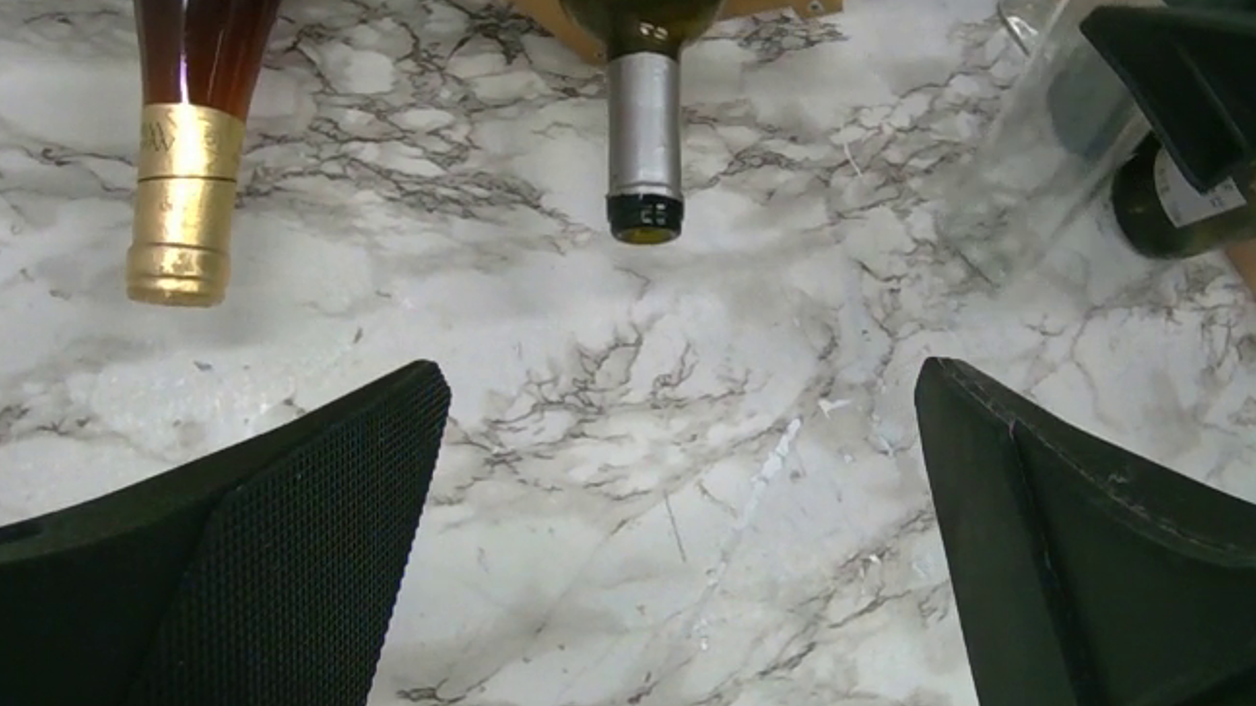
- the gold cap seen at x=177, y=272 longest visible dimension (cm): 6.4
